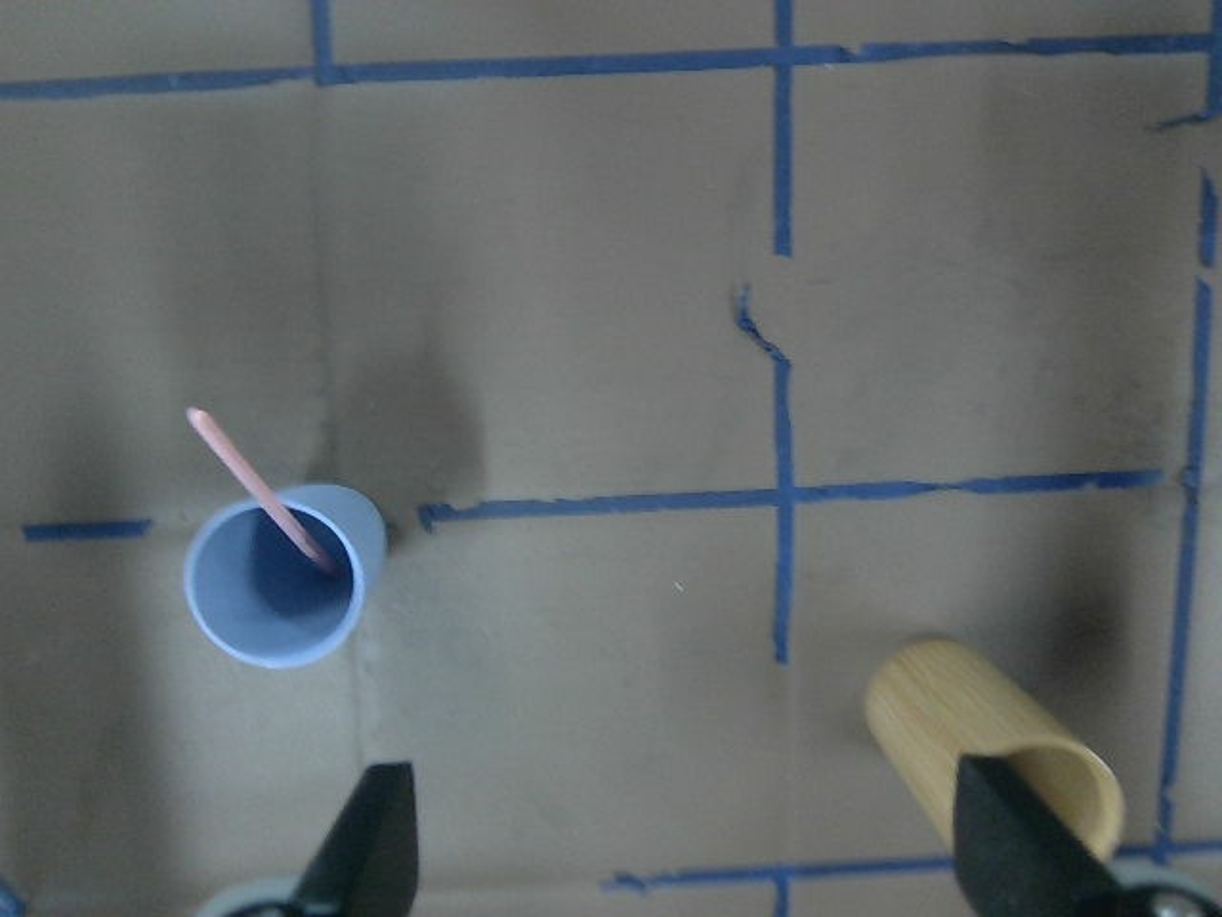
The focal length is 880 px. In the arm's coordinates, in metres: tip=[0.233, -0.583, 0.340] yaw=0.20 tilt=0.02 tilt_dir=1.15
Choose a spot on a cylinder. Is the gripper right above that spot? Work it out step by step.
Cylinder: at (944, 705)
Spot straight below the gripper: (631, 514)
Gap right in the image ≈ 0.156 m
Gap up in the image ≈ -0.092 m
Image right, in the arm's axes = (cos(yaw), sin(yaw)) = (cos(0.20), sin(0.20)) = (0.980, 0.199)
Image up, in the arm's axes = (-sin(yaw), cos(yaw)) = (-0.199, 0.980)
Move = gap right × image right + gap up × image up = 0.156 × (0.980, 0.199) + (-0.092) × (-0.199, 0.980) = (0.171, -0.059) m
Target = tip + move = (0.233, -0.583) + (0.171, -0.059) = (0.404, -0.642) m
Distance to move = √(0.171² + (-0.059)²) = 0.181 m
Lined up (within 0.02 m)? 0.181 ≥ 0.02, so no
